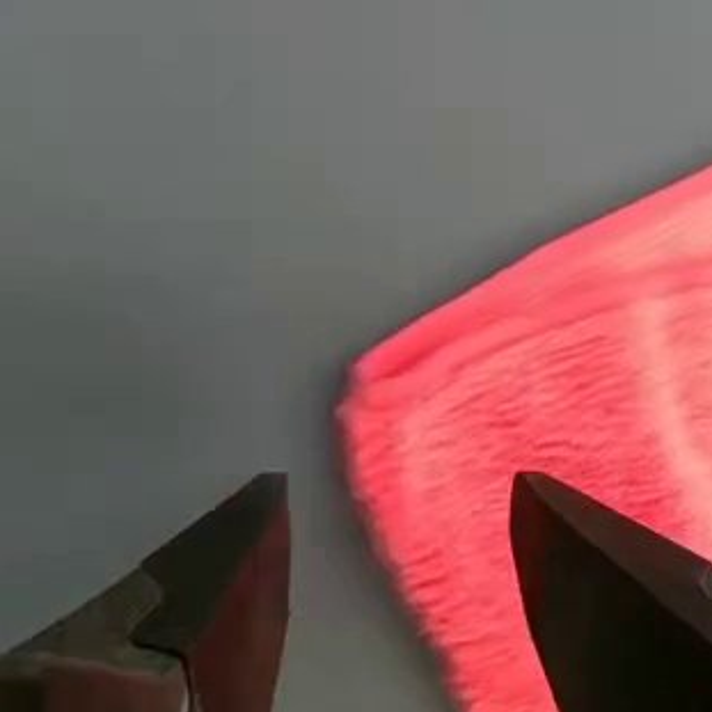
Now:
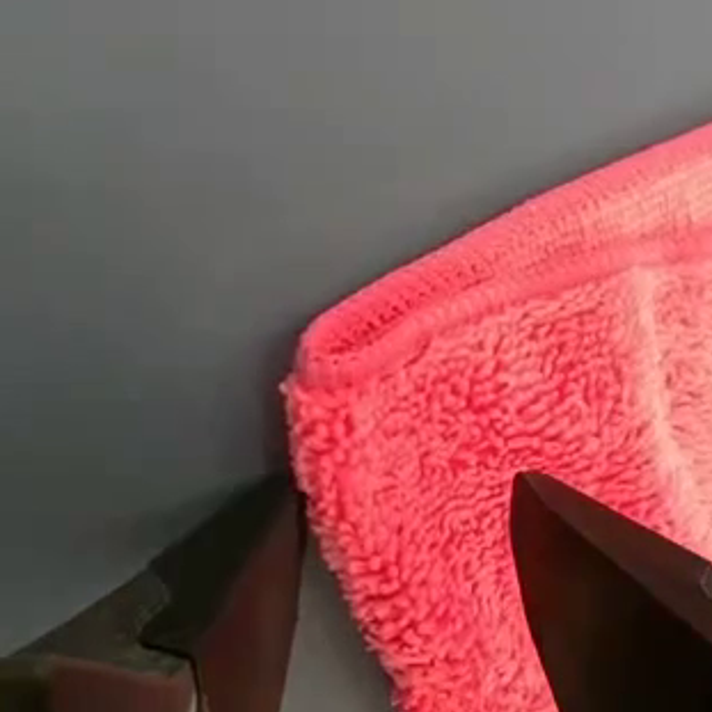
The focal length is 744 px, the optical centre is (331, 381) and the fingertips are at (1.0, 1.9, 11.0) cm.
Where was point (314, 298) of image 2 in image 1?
[356, 340]
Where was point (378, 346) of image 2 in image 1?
[418, 373]
